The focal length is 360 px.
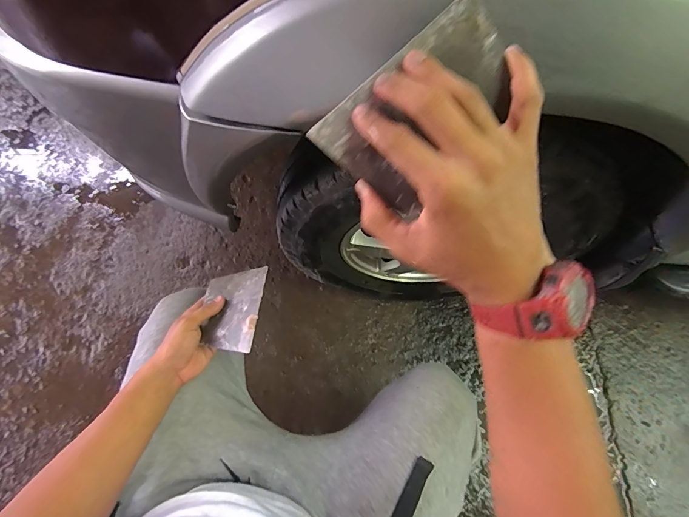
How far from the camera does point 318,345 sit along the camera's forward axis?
0.915m

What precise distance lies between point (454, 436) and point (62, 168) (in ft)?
4.300

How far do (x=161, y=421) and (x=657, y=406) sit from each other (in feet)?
3.634

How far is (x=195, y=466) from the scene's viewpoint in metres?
0.503

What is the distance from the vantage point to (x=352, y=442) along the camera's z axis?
562mm

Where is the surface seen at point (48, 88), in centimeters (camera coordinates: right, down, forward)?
(-73.8, -42.3, 89.7)

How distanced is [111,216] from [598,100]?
47.18 inches

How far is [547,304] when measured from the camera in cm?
23.7

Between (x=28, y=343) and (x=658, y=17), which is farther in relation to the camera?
(x=28, y=343)

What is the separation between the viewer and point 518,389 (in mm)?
264

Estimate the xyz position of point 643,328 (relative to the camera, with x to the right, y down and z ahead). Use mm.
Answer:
(796, 186, 956)

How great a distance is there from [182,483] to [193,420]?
8.0 centimetres

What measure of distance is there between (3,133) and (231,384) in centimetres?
126.0

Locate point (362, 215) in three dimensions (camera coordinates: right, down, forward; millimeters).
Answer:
(14, -32, 271)

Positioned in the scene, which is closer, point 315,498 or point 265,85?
point 265,85

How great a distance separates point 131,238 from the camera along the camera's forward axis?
105.3 centimetres

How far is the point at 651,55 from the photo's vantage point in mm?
294

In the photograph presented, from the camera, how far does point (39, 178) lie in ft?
3.596

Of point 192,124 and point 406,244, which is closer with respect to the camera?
point 406,244

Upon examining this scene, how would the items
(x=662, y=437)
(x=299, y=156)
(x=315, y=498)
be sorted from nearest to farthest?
(x=315, y=498) < (x=299, y=156) < (x=662, y=437)

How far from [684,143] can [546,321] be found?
31.6 centimetres

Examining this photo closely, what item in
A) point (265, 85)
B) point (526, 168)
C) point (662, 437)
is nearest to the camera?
point (526, 168)

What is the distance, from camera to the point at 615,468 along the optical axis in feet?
2.750
